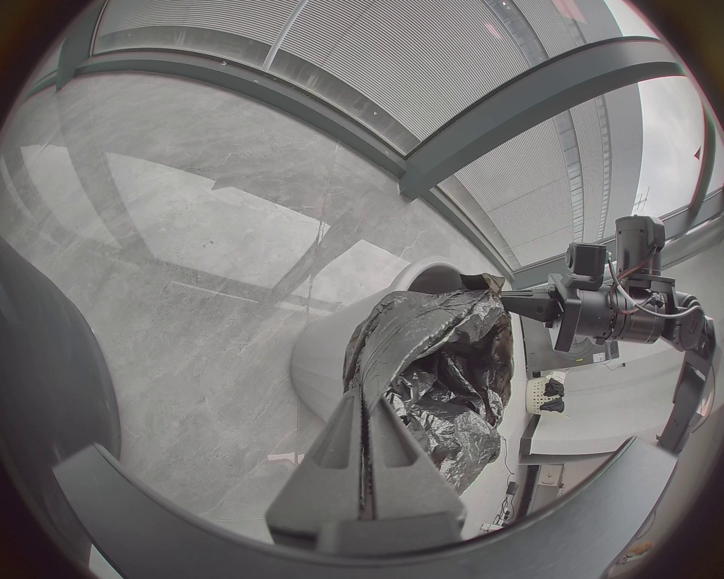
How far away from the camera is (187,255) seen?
0.225 metres

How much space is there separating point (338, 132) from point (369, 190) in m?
0.214

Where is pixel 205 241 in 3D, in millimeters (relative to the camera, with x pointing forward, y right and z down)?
(245, -241, -73)

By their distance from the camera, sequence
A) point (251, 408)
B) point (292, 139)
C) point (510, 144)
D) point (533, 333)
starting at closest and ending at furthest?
point (251, 408), point (292, 139), point (510, 144), point (533, 333)

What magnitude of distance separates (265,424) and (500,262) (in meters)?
1.502

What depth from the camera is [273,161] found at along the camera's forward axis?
35.4 cm

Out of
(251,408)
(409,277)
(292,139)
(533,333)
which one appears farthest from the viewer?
(533,333)

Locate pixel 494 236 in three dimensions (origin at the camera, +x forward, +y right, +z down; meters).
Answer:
(1.018, 0.803, -0.323)

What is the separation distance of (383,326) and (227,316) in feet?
0.839

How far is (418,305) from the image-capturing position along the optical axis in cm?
10.8

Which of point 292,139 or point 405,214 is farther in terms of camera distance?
point 405,214

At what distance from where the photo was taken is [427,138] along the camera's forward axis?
0.545 metres

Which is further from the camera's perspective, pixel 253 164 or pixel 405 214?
pixel 405 214

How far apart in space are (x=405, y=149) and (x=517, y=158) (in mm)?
439

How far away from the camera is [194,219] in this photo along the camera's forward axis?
0.237m

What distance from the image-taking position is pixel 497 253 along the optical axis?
1164mm

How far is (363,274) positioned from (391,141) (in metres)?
0.524

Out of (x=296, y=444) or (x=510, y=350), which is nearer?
(x=510, y=350)

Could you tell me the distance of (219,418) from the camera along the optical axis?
0.658ft

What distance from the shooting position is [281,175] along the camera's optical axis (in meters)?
0.358

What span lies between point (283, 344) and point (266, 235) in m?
0.187

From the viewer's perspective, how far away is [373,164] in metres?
0.589

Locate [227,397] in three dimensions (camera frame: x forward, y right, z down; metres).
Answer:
(0.217, -0.189, 0.151)
